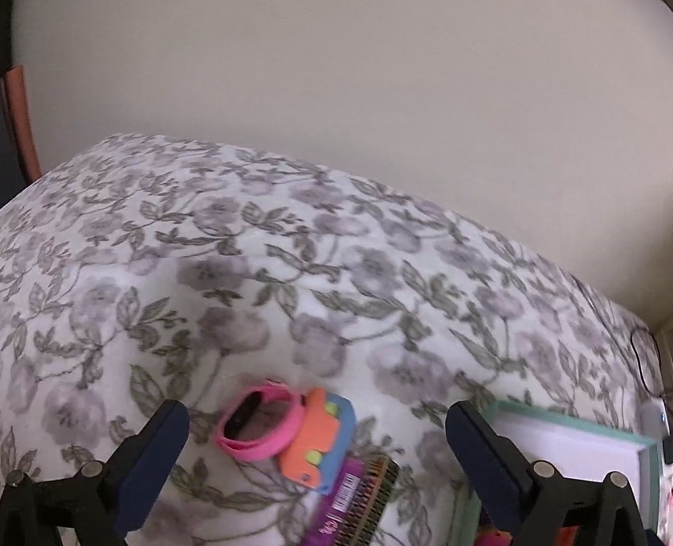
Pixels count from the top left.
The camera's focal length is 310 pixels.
distance camera to the surface at column 48, row 262 (mm): 272
distance camera to the plain cream wall at column 368, row 67 (mm): 395
distance camera to the surface at column 459, row 266 (mm): 361
